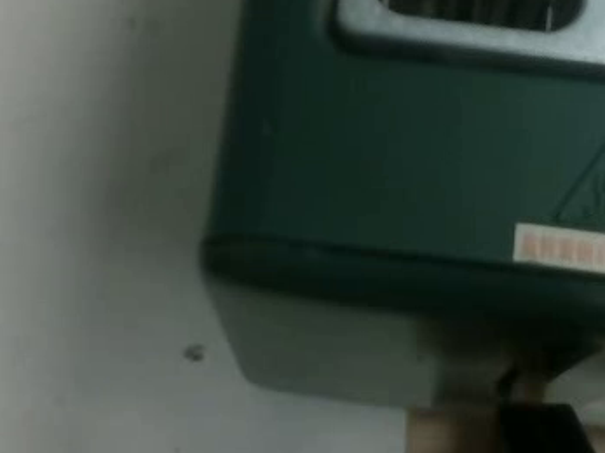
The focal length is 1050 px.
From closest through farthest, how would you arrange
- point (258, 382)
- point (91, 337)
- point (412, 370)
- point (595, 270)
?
1. point (595, 270)
2. point (412, 370)
3. point (258, 382)
4. point (91, 337)

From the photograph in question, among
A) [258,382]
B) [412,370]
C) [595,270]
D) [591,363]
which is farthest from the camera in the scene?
[258,382]

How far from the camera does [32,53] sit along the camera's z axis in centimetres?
34.1

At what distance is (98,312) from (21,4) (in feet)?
0.340

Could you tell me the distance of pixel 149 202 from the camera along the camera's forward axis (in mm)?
328

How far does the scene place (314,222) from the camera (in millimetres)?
159

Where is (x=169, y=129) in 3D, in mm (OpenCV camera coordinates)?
(-41, -30, 334)

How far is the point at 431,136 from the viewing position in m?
0.162

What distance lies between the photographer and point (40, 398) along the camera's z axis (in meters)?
0.313

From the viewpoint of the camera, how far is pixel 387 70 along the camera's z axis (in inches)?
6.47

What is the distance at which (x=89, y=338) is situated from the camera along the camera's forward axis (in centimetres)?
31.7

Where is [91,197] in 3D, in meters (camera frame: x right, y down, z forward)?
(-0.064, -0.009, 0.328)

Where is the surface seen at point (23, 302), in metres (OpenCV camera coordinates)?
(-0.083, 0.023, 0.320)

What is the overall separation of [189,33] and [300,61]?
184 millimetres

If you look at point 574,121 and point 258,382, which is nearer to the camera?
point 574,121

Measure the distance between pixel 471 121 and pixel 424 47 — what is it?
0.013 meters

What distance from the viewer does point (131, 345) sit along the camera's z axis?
1.037ft

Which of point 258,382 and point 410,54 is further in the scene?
point 258,382

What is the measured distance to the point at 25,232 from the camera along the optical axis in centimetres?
32.6

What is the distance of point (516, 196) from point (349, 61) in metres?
0.033

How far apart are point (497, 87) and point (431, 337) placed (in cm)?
4.4

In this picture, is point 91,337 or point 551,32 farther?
point 91,337
